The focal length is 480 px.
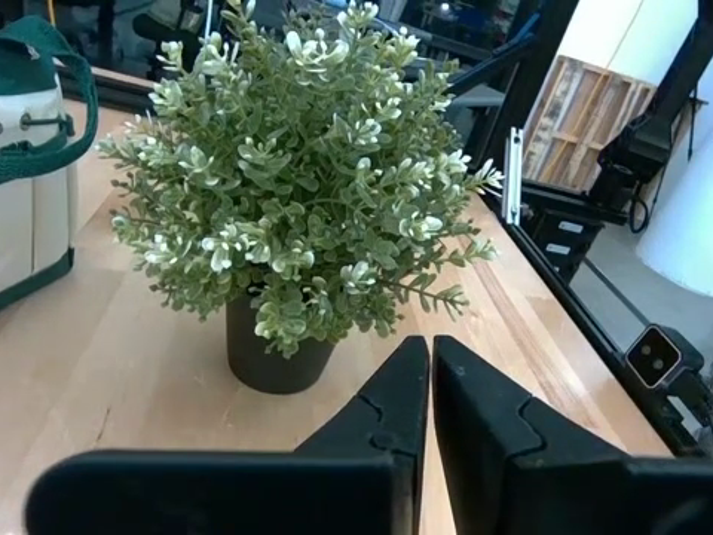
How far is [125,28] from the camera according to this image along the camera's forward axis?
3.102 m

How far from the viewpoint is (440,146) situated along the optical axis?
22.9 cm

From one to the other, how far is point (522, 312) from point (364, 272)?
1.083ft

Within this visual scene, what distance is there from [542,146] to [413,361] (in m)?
3.739

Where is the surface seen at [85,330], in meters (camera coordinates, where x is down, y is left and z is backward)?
(0.040, 0.172, -0.313)

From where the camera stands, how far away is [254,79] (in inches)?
8.44

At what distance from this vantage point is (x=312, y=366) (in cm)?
30.5

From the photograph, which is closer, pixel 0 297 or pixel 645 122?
pixel 0 297

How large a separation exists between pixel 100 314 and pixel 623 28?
11.589 ft

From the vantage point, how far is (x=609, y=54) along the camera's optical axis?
301.2 centimetres

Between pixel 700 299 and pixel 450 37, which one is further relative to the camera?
pixel 450 37

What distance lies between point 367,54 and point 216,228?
0.098m

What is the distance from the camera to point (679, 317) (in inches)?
99.38

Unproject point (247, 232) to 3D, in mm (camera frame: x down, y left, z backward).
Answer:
(-14, 44, -195)

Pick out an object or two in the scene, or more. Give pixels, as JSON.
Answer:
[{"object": "table", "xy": [556, 401]}]

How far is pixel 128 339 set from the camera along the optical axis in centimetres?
31.7

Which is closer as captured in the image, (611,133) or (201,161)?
(201,161)

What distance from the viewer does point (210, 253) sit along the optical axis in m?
0.195
